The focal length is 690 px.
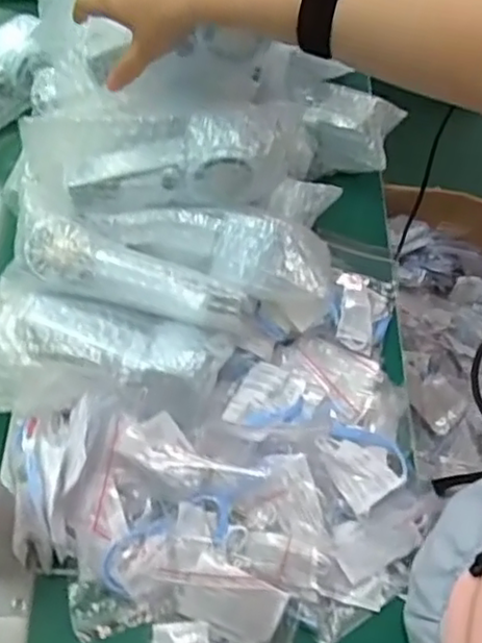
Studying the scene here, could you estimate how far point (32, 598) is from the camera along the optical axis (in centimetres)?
50.6

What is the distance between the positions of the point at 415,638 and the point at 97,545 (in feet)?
0.753

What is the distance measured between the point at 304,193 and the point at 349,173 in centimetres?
13.1

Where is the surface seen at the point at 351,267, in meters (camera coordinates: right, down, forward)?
(0.105, -0.052, 0.662)

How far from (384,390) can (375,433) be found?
39mm

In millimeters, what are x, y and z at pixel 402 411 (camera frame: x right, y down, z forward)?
(134, 75, 576)

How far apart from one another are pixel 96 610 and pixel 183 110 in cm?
40.4

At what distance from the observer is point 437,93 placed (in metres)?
0.409

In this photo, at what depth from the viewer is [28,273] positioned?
52.7cm

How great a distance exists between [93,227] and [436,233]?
78.1cm

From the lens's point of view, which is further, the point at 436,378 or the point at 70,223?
the point at 436,378

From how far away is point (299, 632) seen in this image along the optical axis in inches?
19.54

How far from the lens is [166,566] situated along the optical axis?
0.498m

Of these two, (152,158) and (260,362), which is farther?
(260,362)

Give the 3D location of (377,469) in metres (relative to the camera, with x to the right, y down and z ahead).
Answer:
(0.106, 0.115, 0.538)

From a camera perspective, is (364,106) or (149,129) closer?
(149,129)

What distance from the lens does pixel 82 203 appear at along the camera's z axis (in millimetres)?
543

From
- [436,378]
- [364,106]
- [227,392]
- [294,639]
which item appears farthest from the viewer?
[436,378]

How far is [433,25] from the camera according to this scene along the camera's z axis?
1.259 feet

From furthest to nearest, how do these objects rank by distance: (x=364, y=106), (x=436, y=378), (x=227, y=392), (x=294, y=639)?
(x=436, y=378) → (x=364, y=106) → (x=227, y=392) → (x=294, y=639)

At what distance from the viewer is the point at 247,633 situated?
0.485 m

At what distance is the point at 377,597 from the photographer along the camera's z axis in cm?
51.0

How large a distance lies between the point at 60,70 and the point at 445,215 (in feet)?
2.614
